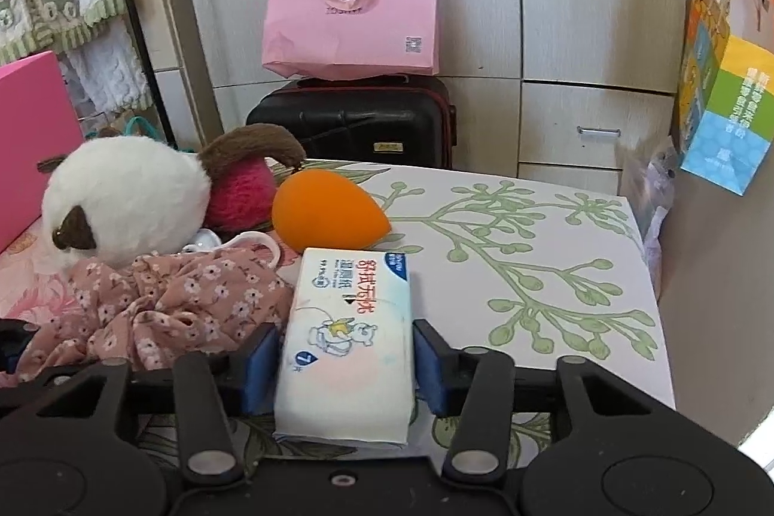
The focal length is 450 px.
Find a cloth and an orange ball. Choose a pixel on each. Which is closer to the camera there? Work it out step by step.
Cloth: pixel (213, 307), depth ≈ 14.5 cm
Orange ball: pixel (320, 207), depth ≈ 19.7 cm
Depths: 14.5 < 19.7
Answer: cloth
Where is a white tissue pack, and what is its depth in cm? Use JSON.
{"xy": [346, 375], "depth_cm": 12.4}
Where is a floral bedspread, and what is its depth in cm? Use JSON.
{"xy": [536, 272], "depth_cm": 18.7}
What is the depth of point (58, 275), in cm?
22.5
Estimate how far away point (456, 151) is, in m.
0.938
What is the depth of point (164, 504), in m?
0.046
